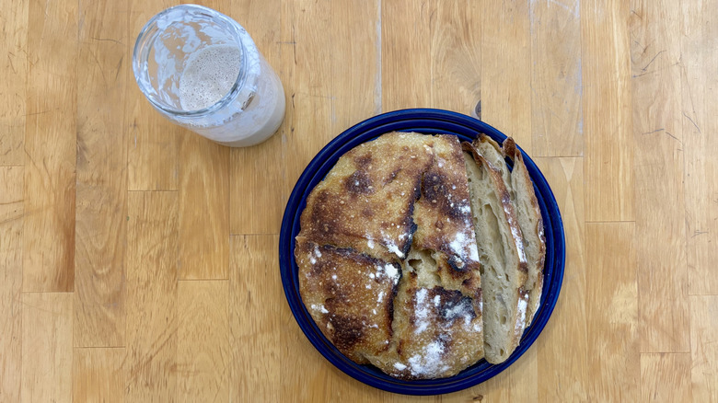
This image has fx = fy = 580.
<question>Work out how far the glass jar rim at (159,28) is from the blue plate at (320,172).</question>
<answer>Around 18.3 cm, point to point.</answer>
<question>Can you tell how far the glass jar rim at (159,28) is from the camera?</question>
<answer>Close to 49.2 cm.</answer>
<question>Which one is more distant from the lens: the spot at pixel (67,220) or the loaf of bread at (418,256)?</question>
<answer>The spot at pixel (67,220) is farther.</answer>
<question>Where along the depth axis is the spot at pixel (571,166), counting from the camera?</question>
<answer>The depth is 56.7 cm.</answer>
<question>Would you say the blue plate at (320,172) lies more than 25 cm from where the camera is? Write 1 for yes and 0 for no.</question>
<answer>1</answer>
